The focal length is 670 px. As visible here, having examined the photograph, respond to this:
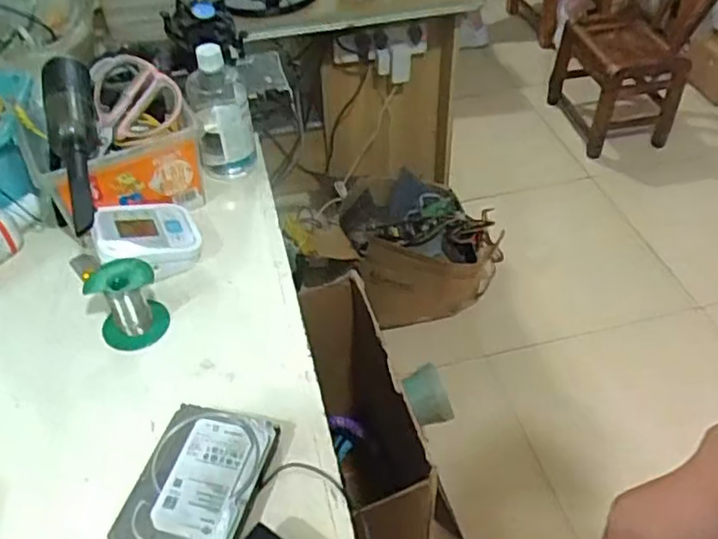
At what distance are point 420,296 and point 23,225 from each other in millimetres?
978

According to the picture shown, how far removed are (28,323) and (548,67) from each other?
240.8 cm

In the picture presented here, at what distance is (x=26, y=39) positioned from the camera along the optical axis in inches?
37.37

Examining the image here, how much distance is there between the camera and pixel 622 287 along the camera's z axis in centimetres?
185.1

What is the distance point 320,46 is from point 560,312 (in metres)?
0.938

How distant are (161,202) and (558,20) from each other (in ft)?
6.960

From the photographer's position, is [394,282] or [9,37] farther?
[394,282]

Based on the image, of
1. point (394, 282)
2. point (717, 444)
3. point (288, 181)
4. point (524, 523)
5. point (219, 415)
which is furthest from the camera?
point (288, 181)

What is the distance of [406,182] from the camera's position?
1.593 m

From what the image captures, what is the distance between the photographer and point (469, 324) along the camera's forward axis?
5.628 feet

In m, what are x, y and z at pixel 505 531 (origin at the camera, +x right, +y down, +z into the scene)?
(0.296, 0.531, 1.349)

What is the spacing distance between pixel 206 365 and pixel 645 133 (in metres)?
1.954

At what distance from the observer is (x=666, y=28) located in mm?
2054

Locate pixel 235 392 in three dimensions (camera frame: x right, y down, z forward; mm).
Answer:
(-120, 119, 648)

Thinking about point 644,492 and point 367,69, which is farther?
point 367,69

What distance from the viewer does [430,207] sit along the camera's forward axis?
1.579 metres

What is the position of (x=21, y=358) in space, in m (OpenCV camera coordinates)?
(-0.337, 0.089, 0.665)

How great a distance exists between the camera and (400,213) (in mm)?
1541

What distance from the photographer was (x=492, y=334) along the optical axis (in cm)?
169.9

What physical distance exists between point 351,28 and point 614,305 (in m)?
1.046

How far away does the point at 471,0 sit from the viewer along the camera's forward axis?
4.600 ft

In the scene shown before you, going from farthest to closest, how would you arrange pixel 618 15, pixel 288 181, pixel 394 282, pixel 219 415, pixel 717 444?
1. pixel 618 15
2. pixel 288 181
3. pixel 394 282
4. pixel 219 415
5. pixel 717 444

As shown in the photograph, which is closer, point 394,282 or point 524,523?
point 524,523
